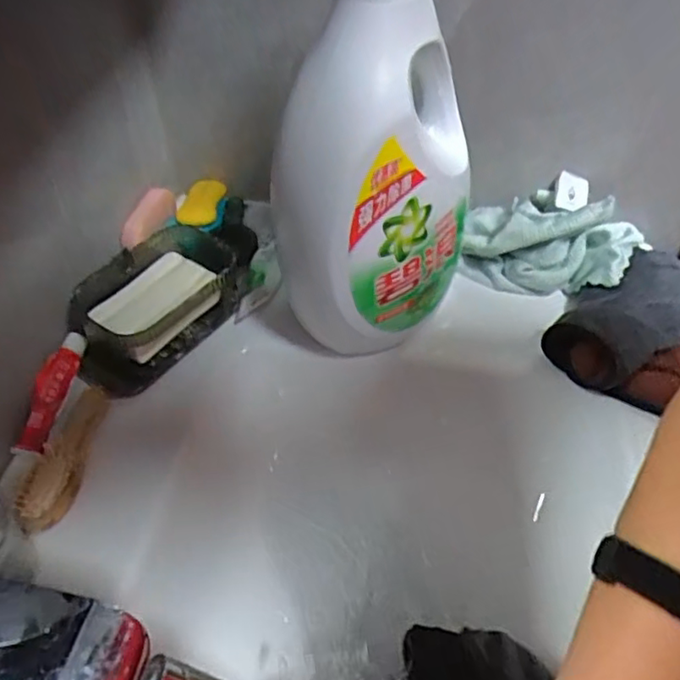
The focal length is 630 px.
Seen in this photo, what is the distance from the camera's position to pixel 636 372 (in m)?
0.52

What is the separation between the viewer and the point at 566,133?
626 mm

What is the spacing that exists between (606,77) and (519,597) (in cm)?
45.8

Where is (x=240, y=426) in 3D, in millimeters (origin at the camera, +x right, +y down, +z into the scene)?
(-85, 75, 538)

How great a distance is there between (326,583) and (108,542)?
18.2cm

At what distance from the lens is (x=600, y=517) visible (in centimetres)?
53.3

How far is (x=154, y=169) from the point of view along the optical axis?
0.70 meters

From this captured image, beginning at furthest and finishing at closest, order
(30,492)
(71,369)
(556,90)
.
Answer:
(556,90), (71,369), (30,492)

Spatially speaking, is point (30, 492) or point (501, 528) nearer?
point (30, 492)

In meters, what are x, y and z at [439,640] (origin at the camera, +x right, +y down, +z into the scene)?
(0.063, 0.191, 0.398)

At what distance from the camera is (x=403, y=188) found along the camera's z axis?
17.02 inches

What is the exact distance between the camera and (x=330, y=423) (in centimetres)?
54.7

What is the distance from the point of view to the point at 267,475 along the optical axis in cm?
53.5

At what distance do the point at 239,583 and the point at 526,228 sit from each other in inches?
15.28

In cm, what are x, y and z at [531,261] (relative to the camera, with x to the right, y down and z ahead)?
(17.7, -7.2, 57.9)

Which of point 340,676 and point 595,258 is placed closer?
point 340,676

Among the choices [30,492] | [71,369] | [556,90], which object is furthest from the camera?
[556,90]

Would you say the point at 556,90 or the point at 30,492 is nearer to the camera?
the point at 30,492

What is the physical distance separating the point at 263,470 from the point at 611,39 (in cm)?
46.7

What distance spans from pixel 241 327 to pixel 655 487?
36.0 cm

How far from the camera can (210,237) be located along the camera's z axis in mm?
552

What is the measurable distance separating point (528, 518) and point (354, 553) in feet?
0.50

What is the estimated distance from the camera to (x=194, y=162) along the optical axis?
71.8cm
